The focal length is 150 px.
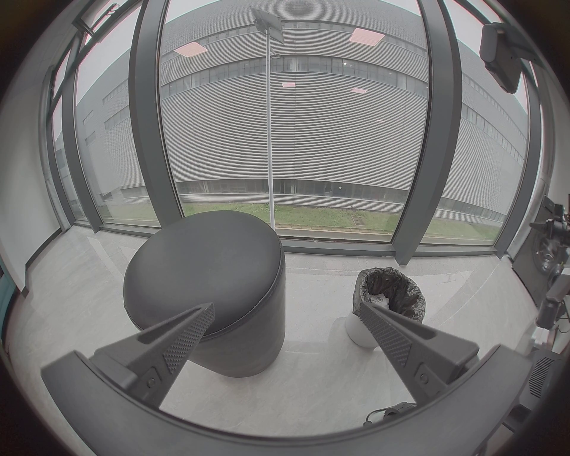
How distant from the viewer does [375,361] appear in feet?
1.34

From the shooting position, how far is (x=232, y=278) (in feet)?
0.70

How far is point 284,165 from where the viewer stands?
669 mm

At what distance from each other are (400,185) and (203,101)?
3.323 feet

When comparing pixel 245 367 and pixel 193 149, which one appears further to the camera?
pixel 193 149

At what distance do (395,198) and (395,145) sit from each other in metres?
0.28

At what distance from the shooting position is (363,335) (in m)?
0.43

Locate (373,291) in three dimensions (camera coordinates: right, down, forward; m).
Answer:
(0.318, 0.223, 0.491)

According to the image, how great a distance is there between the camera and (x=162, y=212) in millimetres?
704

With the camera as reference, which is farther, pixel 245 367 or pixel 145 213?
pixel 145 213

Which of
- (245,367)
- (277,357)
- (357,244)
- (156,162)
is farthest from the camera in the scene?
(357,244)

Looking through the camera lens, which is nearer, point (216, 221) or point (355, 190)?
point (216, 221)

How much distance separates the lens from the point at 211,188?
0.75m

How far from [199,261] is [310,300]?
533 mm

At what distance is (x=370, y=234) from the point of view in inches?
33.84

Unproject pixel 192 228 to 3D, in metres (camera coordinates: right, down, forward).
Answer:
(-0.211, -0.003, 0.317)

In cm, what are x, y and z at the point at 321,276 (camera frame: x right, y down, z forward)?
(17.9, 23.5, 74.0)

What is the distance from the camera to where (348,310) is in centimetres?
59.1

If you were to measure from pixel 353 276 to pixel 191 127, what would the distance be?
3.534ft

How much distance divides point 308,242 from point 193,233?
0.68m

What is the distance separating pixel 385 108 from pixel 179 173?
103.8 centimetres

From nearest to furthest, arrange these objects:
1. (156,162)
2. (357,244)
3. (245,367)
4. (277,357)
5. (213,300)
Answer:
(213,300) → (245,367) → (277,357) → (156,162) → (357,244)

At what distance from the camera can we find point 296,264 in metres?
0.81
